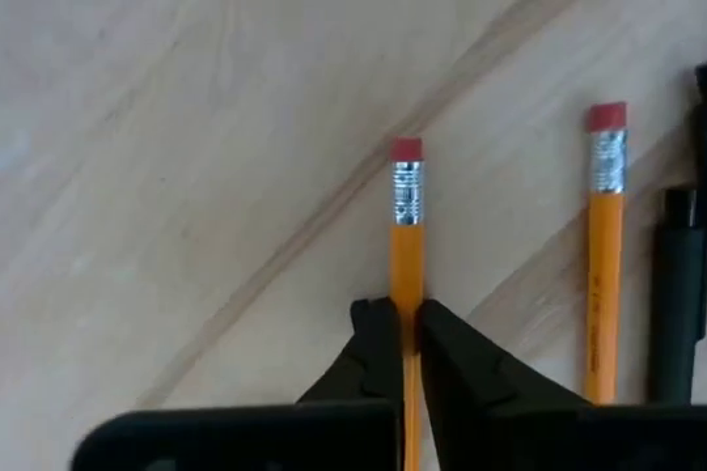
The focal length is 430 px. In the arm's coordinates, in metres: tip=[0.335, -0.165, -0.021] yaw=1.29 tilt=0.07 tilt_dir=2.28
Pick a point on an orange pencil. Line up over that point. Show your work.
Orange pencil: pixel (405, 249)
Going straight down, the gripper lands at: (409, 313)
Gap right in the image ≈ -0.003 m
Gap up in the image ≈ 0.021 m
Image right, in the arm's axes = (cos(yaw), sin(yaw)) = (cos(1.29), sin(1.29)) = (0.277, 0.961)
Image up, in the arm's axes = (-sin(yaw), cos(yaw)) = (-0.961, 0.277)
Move = gap right × image right + gap up × image up = -0.003 × (0.277, 0.961) + 0.021 × (-0.961, 0.277) = (-0.021, 0.003) m
Goal = tip + move = (0.335, -0.165) + (-0.021, 0.003) = (0.314, -0.162) m
Distance to move = √((-0.021)² + 0.003²) = 0.021 m
Already lined up (within 0.02 m)? 0.021 ≥ 0.02, so no
